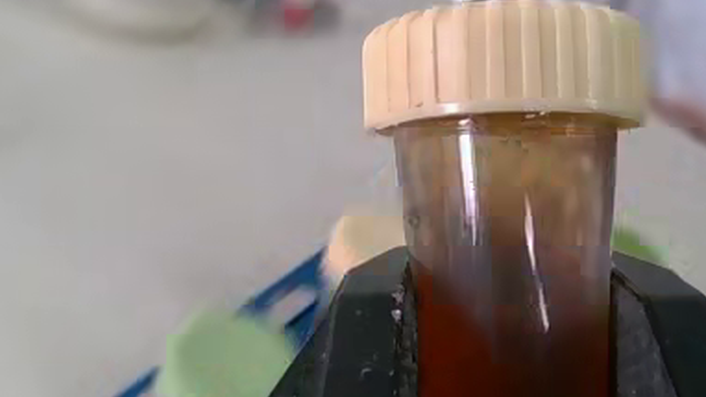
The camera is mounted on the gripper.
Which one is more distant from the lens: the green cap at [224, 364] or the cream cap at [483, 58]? the green cap
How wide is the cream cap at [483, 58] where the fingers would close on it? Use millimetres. 12mm
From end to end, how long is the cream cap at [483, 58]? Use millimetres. 32mm
